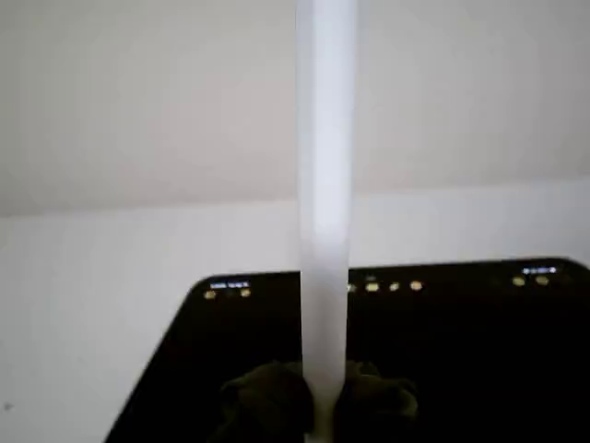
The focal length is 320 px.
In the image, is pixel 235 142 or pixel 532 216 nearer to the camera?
pixel 532 216

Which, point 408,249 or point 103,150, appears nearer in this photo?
point 408,249

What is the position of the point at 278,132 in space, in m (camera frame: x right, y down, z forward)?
(0.010, -0.118, 0.343)

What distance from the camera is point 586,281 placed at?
18.0cm

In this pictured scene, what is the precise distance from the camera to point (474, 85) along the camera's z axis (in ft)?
0.995

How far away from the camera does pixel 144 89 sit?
0.337 meters

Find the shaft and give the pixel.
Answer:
[324,185]

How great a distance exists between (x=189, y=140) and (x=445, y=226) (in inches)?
10.66

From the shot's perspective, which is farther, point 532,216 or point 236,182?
point 236,182

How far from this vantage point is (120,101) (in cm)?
34.5

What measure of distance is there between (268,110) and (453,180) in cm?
20.7

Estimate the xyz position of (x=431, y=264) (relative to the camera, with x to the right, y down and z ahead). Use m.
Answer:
(0.112, 0.015, 0.221)

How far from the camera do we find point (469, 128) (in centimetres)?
31.9

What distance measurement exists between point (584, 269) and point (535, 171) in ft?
0.594

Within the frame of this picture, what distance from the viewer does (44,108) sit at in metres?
0.355

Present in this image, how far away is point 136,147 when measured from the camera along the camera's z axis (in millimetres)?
366

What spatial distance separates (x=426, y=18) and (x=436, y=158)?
4.96 inches

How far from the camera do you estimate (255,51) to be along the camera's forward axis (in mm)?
309
